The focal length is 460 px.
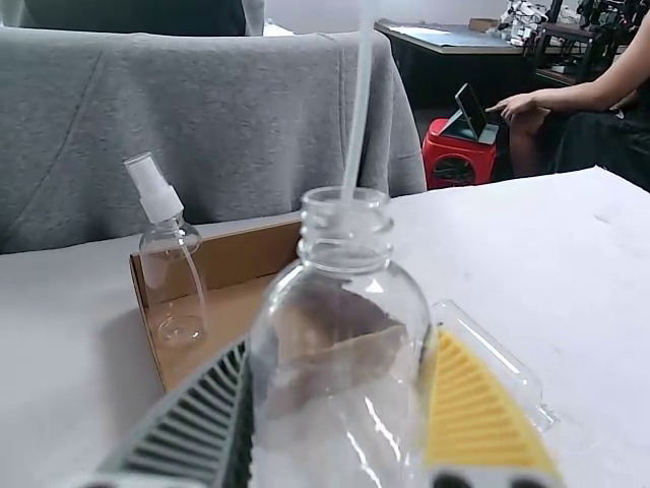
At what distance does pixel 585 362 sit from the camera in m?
0.354

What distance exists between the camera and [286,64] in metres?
0.453

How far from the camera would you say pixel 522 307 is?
406 millimetres

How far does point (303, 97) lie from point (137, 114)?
0.163 m

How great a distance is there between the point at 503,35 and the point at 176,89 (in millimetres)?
1904

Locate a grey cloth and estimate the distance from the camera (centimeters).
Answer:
(202, 113), 45.5 centimeters

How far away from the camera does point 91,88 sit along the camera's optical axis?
0.410m

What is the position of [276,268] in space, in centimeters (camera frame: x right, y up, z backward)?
(-4.9, -2.2, -44.6)

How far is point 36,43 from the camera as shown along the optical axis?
0.382 meters

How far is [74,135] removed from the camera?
1.401 feet

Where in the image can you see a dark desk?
(447, 42)

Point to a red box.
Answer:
(460,162)

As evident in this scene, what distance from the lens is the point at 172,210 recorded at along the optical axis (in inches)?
12.23

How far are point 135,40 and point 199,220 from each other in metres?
0.192

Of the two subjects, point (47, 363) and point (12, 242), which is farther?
point (12, 242)

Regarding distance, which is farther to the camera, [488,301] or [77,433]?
[488,301]

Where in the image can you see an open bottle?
(339, 295)

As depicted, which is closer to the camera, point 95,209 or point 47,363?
point 47,363

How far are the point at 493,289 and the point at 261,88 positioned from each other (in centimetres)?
29.6

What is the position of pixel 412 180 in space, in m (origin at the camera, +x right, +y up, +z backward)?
(0.108, 0.083, -0.579)

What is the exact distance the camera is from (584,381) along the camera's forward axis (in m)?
0.339
